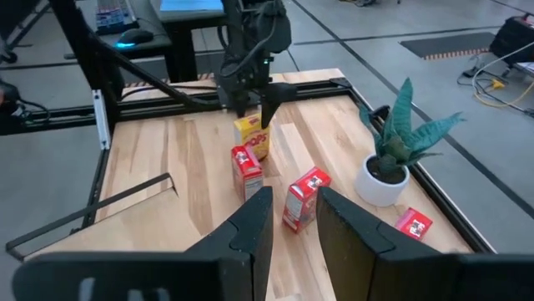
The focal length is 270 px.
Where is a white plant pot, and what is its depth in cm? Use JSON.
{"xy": [379, 192], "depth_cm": 56.6}
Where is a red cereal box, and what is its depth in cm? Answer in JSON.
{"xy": [414, 222], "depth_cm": 41.9}
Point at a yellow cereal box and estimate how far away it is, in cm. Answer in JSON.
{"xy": [251, 135], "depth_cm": 58.9}
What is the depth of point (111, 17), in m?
1.064
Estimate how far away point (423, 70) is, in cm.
289.0
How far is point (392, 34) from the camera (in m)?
3.537
